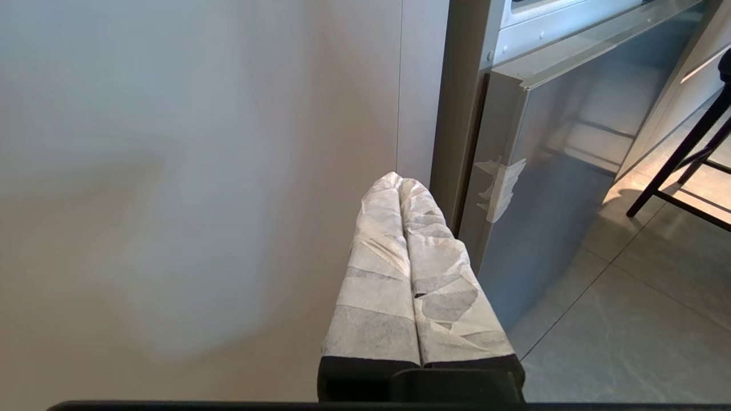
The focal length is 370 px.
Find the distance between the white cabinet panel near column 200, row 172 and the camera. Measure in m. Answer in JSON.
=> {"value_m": 0.29}
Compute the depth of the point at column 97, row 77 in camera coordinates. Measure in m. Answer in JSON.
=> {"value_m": 0.22}
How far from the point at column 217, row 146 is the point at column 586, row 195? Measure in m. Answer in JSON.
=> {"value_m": 0.80}
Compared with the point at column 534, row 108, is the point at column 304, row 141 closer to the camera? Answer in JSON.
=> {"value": true}
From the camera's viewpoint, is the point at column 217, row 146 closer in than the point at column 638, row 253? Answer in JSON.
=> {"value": true}
